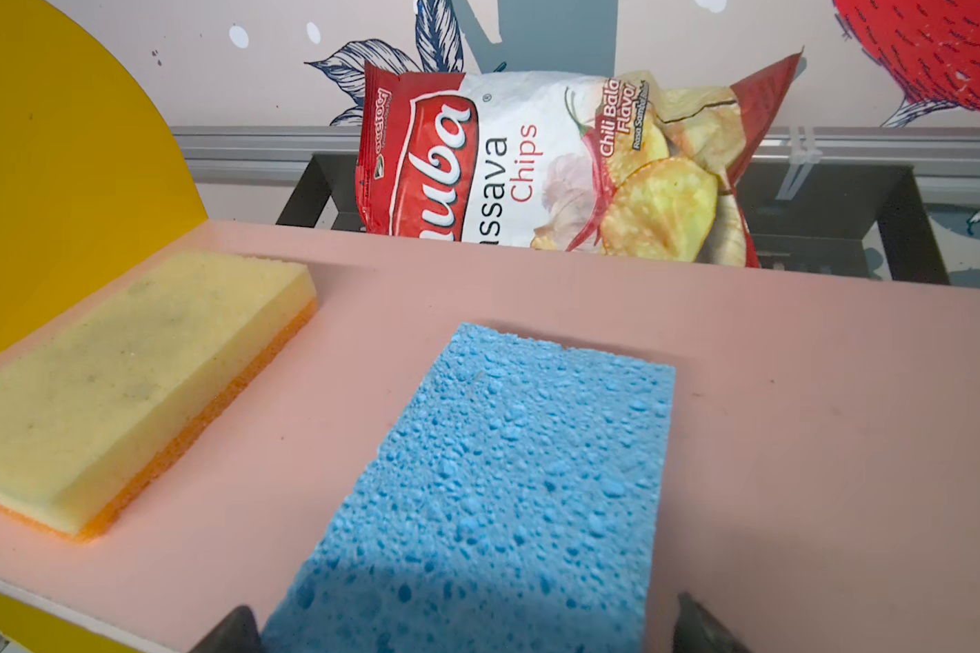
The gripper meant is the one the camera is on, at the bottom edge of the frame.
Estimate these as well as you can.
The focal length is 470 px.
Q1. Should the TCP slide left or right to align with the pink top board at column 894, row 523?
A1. Right.

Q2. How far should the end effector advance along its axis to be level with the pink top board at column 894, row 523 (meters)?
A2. Roughly 0.029 meters.

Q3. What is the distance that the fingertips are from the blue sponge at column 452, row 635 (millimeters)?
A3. Roughly 4 millimeters.

